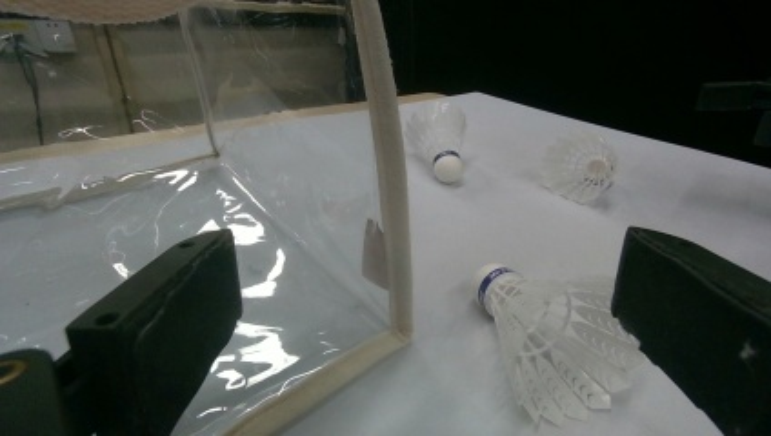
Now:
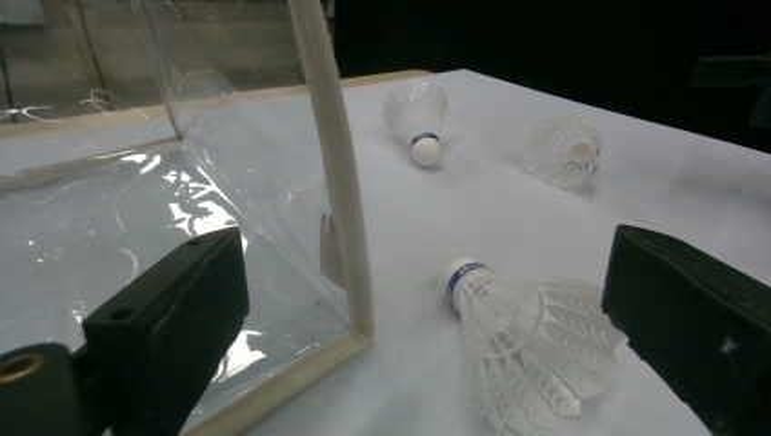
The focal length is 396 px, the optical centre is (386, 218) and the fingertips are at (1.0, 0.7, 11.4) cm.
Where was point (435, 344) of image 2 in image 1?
[469, 343]
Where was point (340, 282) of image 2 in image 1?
[383, 283]
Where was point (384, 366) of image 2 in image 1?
[422, 363]
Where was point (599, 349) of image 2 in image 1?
[625, 346]
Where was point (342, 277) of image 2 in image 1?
[386, 277]
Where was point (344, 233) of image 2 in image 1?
[391, 234]
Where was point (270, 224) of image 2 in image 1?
[308, 232]
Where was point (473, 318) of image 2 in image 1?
[507, 315]
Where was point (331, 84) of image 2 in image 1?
[390, 101]
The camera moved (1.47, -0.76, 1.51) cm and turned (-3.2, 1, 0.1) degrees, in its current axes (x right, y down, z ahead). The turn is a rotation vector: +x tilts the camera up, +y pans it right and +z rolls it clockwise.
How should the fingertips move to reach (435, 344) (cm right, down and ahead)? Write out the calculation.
Match in image 1: (469, 343)
Lens distortion: small
Without the rotation = (469, 343) rotated by (3.2, -1, -0.1) degrees = (461, 319)
Disparity in x = 461 - 435 = 26 px
Pixels from centre = 461 - 386 = 75 px
Depth = (focal length * move right - pixels from centre * move ahead) / disparity = (396 * 1.47 - 75 * 1.51) / 26 = (582.12 - 113.25) / 26 = 468.87 / 26 = 18.0 cm
Right of the camera = (x - centre x) * depth / focal length = (435 - 386) * 18.0 / 396 = 2.2 cm
Down from the camera = (y - centre y) * depth / focal length = (344 - 218) * 18.0 / 396 = 5.7 cm
From the fingertips = (right, down, depth) - fingertips = (2.2, 5.7, 18.0) - (1.0, 0.7, 11.4) = (1.2, 5.0, 6.6) cm
Between the fingers? no
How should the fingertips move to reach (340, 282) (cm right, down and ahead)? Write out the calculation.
Match in image 1: (383, 283)
Lens distortion: small
Without the rotation = (383, 283) rotated by (3.2, -1, -0.1) degrees = (376, 260)
Disparity in x = 376 - 340 = 36 px
Pixels from centre = 376 - 386 = -10 px
Depth = (focal length * move right - pixels from centre * move ahead) / disparity = (396 * 1.47 - (-10) * 1.51) / 36 = (582.12 - (-15.1)) / 36 = 597.22 / 36 = 16.6 cm
Right of the camera = (x - centre x) * depth / focal length = (340 - 386) * 16.6 / 396 = -1.9 cm
Down from the camera = (y - centre y) * depth / focal length = (282 - 218) * 16.6 / 396 = 2.7 cm
From the fingertips = (right, down, depth) - fingertips = (-1.9, 2.7, 16.6) - (1.0, 0.7, 11.4) = (-2.9, 2.0, 5.2) cm
Between the fingers? no
